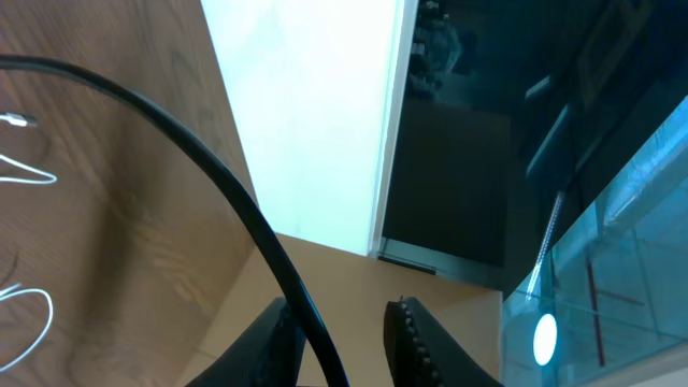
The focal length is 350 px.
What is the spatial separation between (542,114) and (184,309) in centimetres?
100.3

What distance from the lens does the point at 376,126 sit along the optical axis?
72.0 cm

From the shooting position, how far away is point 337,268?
3.596 ft

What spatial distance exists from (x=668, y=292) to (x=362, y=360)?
2.521 m

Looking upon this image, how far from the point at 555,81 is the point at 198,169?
0.833 metres

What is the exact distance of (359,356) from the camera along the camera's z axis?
0.927 meters

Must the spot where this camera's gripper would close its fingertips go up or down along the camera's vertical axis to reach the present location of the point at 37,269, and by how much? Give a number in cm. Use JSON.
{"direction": "down", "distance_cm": 6.8}

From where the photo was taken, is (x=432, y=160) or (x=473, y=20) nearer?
(x=473, y=20)

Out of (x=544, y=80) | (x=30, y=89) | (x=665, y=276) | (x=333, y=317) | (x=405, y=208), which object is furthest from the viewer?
(x=665, y=276)

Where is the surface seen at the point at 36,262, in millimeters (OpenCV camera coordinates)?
(-413, 92, 459)

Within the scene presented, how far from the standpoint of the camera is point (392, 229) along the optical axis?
4.104ft

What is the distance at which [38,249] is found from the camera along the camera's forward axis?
458mm

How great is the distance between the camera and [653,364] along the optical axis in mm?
1162

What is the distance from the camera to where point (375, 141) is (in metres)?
0.751

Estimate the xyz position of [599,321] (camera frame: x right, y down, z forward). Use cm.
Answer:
(205.8, 104.6, 281.6)

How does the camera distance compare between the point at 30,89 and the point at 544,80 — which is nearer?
the point at 30,89

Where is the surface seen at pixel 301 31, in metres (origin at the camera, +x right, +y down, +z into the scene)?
(-0.079, -0.283, 0.607)

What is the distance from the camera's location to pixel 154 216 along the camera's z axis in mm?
652

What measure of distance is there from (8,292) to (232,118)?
0.510 m

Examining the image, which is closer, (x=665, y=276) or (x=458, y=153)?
(x=458, y=153)

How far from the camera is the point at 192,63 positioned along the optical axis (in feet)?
2.106

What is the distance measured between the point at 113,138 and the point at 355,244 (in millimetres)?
727

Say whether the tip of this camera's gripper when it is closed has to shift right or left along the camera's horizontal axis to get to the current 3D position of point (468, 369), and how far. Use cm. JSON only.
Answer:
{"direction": "right", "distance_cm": 2.2}

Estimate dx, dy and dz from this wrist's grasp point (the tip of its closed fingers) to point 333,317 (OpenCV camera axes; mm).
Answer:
(-36, 319, 897)

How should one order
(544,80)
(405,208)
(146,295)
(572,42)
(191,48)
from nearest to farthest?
(191,48)
(146,295)
(572,42)
(544,80)
(405,208)

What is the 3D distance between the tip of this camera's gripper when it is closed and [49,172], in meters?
0.523

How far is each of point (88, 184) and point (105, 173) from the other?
1.18 inches
